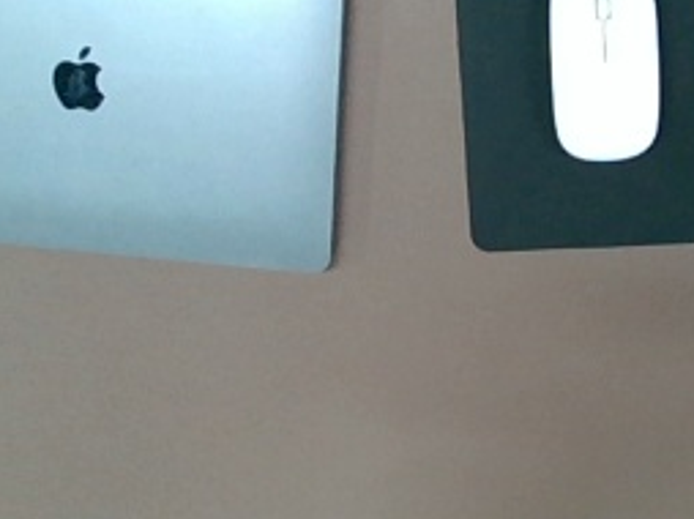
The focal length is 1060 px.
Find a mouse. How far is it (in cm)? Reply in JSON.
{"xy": [605, 58], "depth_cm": 57.4}
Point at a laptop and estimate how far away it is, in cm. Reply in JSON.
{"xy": [83, 66], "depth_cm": 61.0}
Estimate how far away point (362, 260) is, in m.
0.630
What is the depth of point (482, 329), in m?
0.634
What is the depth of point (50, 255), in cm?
64.0
